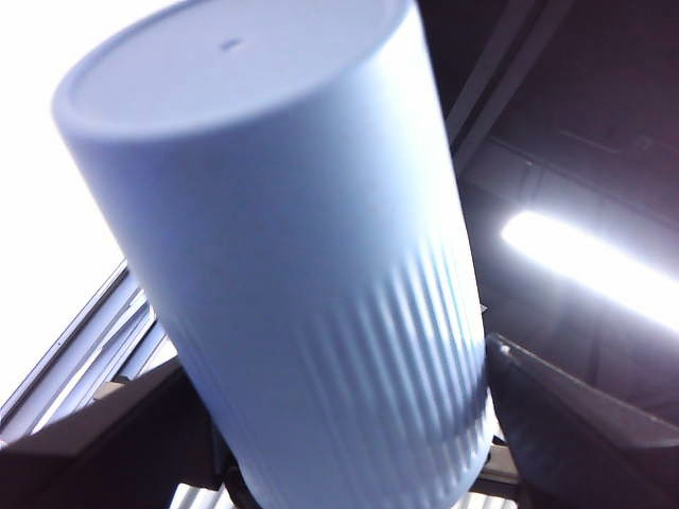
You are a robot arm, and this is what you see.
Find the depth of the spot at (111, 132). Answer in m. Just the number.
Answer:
0.07
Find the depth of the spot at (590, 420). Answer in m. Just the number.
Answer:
0.09
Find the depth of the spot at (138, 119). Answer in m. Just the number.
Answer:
0.07
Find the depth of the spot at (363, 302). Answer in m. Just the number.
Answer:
0.09
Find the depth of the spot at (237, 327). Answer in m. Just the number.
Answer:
0.09
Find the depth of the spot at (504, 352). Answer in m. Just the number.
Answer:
0.12
